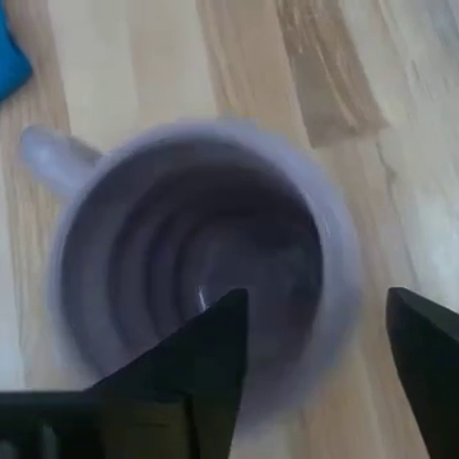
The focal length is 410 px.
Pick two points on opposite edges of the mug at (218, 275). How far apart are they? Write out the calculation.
Real size ≈ 8.0 cm
Edge pixels: (49, 281), (360, 271)
Size in pixels = sqrt((360 - 49)^2 + (281 - 271)^2) = 311 px
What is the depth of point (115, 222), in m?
0.123
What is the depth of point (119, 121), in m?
0.234
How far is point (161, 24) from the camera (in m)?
0.240
